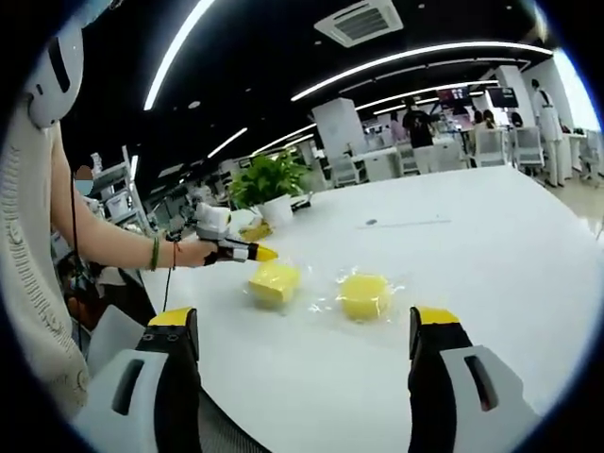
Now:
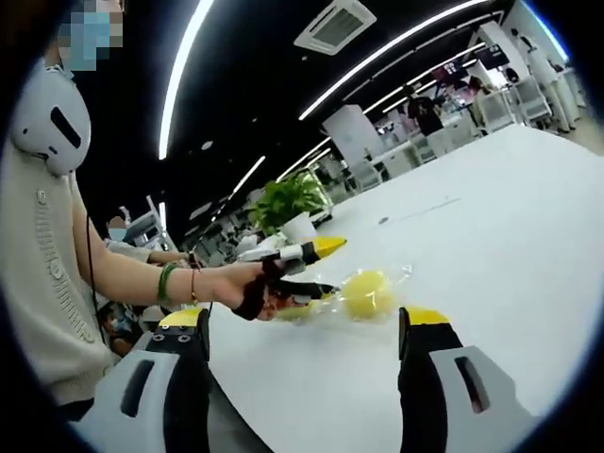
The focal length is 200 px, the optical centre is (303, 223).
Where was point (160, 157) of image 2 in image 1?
[146, 107]
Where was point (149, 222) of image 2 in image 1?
[120, 174]
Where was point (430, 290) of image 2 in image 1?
[423, 300]
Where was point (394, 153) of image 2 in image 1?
[378, 155]
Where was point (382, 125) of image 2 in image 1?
[370, 125]
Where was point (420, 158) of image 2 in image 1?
[402, 166]
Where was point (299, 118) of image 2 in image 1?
[292, 99]
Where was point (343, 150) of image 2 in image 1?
[325, 139]
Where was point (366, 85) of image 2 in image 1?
[367, 84]
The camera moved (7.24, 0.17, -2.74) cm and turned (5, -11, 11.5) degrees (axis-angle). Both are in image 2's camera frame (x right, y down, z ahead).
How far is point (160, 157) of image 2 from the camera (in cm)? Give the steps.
Same point in image 1: (146, 107)
Lens distortion: too large to triangulate
Depth ≈ 231.7 cm
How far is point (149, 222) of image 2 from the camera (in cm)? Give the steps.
Same point in image 1: (120, 174)
Lens distortion: too large to triangulate
Depth ≈ 201.7 cm
